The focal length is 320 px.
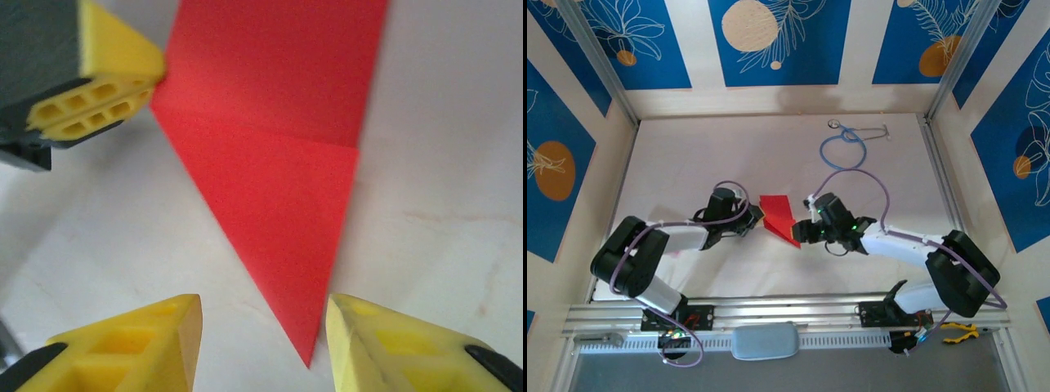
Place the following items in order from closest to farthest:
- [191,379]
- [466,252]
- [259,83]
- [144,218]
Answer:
[191,379] → [466,252] → [259,83] → [144,218]

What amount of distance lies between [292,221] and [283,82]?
6.7cm

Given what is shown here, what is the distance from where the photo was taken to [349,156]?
0.15 metres

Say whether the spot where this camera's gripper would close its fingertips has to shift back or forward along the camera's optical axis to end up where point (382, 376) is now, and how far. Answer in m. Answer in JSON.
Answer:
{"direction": "back", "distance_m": 0.039}

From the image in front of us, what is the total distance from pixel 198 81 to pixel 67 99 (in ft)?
0.19

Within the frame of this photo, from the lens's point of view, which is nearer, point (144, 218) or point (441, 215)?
point (441, 215)

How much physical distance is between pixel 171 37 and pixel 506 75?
14.8 centimetres

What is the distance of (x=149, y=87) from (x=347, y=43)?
9.8cm

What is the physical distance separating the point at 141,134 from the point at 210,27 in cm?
9.8

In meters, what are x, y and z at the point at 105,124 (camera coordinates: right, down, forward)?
(-0.079, -0.037, 0.164)

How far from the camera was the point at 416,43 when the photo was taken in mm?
140

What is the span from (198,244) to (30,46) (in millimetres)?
120

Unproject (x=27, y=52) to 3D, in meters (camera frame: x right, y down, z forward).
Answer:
(-0.090, -0.056, 0.124)

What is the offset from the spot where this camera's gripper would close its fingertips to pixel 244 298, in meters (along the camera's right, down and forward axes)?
(-0.010, 0.020, 0.074)

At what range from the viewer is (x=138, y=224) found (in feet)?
0.71

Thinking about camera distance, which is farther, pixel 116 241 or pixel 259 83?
pixel 116 241

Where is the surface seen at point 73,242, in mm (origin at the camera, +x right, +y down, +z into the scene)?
(-146, 36, 251)

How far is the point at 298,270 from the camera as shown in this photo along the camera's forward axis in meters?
0.15

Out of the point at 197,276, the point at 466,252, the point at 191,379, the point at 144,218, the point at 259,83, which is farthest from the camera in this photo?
the point at 144,218

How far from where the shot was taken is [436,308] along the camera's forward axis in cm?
12.5

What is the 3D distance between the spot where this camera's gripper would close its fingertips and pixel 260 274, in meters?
0.06

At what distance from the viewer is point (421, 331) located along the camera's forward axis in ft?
0.23

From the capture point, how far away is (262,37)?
15.9 centimetres

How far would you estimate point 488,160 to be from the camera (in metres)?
0.12

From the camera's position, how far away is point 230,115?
0.15 m

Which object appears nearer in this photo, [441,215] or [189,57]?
[441,215]

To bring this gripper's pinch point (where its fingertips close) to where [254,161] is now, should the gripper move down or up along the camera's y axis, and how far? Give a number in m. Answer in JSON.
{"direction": "up", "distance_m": 0.050}
